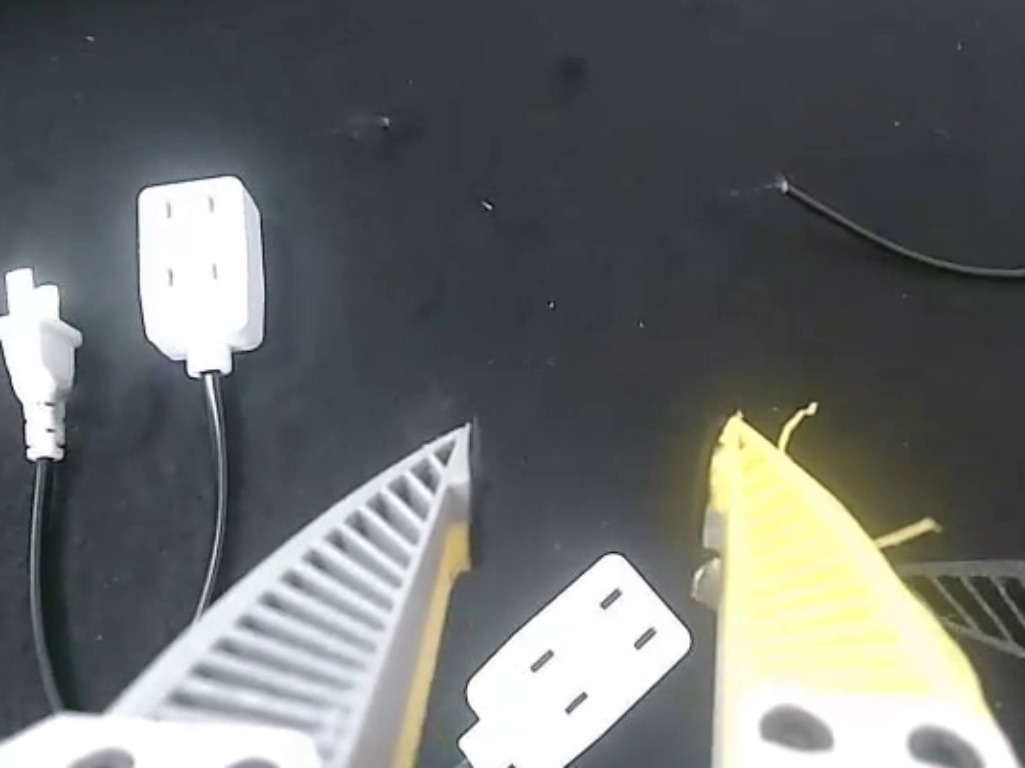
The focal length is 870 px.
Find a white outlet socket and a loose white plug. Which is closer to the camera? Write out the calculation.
White outlet socket: pixel (579, 667), depth: about 21.9 cm
Loose white plug: pixel (33, 351), depth: about 24.5 cm
Depths: 21.9 < 24.5
Closer: white outlet socket
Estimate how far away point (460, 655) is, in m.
0.221
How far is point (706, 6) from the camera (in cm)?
33.1
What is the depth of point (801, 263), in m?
0.277
